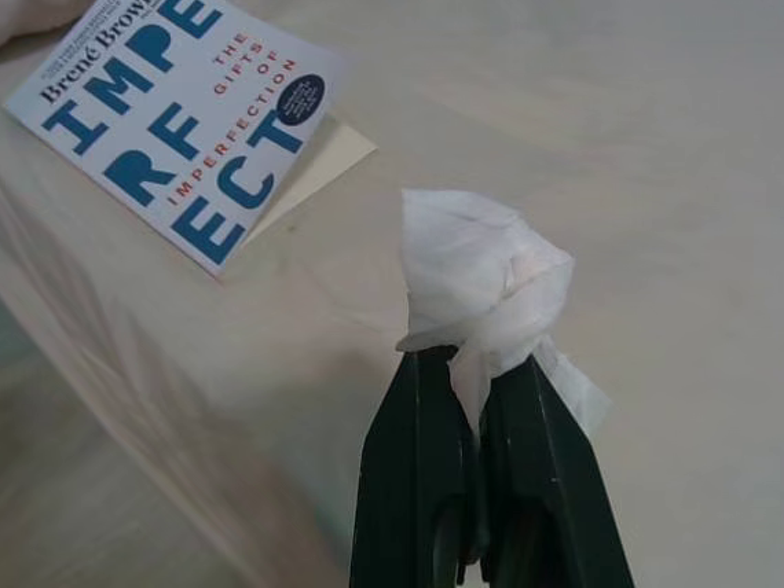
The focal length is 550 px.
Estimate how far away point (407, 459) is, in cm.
6.9
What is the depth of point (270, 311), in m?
0.290
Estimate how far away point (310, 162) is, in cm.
32.9
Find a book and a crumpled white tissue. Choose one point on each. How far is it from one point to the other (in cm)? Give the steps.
Book: at (175, 100), depth ≈ 32.8 cm
Crumpled white tissue: at (493, 280), depth ≈ 8.1 cm
Difference across the image ≈ 17.8 cm
Depth difference = 32.8 - 8.1 = 24.7 cm
Total distance = √(difference across the image² + depth difference²) = √(17.8² + 24.7²) = 30.4 cm
